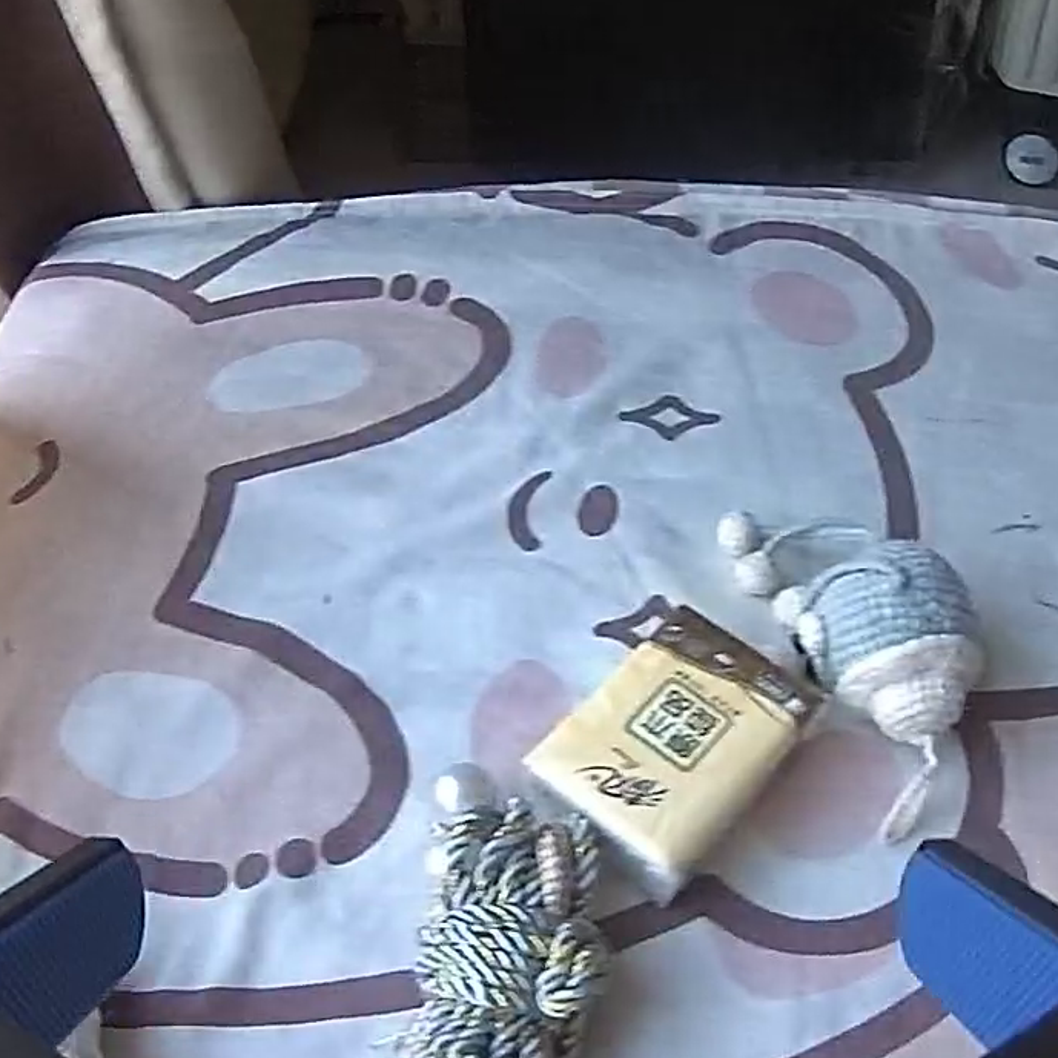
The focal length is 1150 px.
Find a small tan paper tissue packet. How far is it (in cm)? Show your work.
Position in the image: (673, 748)
Edges: (614, 673), (748, 804)
Size in the image = sqrt((748 - 614)^2 + (804 - 673)^2) = 187 px
Physical size ≈ 5.4 cm
Distance = focal length * physical size / size in the image = 1150 * 5.4 / 187 = 33.2 cm
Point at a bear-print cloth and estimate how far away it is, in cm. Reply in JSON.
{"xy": [289, 512], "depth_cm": 41.2}
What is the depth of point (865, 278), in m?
0.48
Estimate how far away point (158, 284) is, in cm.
49.8
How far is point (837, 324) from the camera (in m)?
0.47
